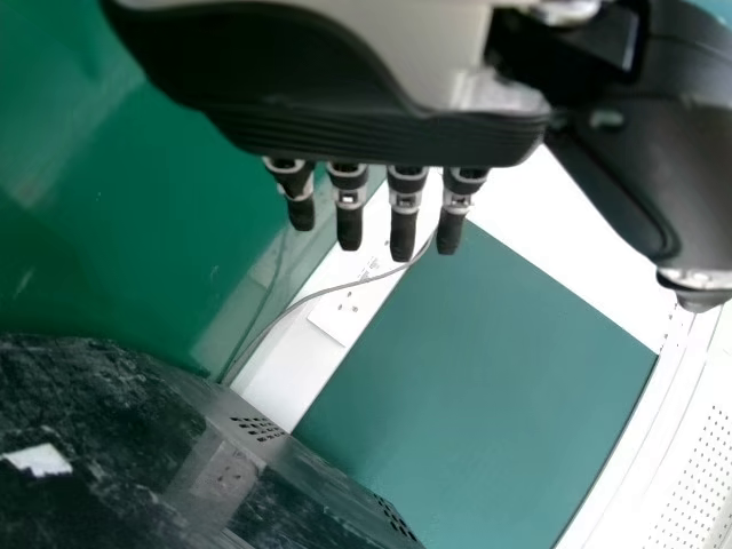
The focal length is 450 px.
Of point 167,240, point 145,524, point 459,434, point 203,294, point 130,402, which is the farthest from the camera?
point 459,434

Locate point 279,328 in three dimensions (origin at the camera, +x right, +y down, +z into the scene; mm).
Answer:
(-108, 79, 484)

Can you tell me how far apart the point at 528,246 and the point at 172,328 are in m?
0.428

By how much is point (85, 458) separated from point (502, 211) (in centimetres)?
52.6

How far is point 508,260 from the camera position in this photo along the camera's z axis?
546 millimetres

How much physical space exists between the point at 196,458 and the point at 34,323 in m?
0.108

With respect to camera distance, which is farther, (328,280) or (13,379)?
(328,280)

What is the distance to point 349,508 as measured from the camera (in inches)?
9.78

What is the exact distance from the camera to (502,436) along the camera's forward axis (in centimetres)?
49.0

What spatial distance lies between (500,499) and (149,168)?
49.6 cm

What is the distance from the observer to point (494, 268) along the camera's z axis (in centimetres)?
54.2

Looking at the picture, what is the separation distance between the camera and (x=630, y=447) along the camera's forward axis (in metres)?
0.493

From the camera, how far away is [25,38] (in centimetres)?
12.0

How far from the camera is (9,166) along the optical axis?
139 mm

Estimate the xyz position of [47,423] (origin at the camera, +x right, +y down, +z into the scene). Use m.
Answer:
(-0.118, 0.060, 0.127)

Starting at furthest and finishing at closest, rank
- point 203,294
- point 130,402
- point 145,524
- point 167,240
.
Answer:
1. point 203,294
2. point 167,240
3. point 130,402
4. point 145,524

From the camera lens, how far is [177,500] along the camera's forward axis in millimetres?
140

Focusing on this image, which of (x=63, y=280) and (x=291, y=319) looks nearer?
(x=63, y=280)

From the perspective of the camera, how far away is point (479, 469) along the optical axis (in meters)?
0.479

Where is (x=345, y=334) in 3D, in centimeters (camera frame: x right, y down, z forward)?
(-3.6, 8.9, 50.9)

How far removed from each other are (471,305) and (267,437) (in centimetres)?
30.0

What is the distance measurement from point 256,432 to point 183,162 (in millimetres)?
193

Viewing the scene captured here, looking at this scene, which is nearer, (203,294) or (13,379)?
(13,379)
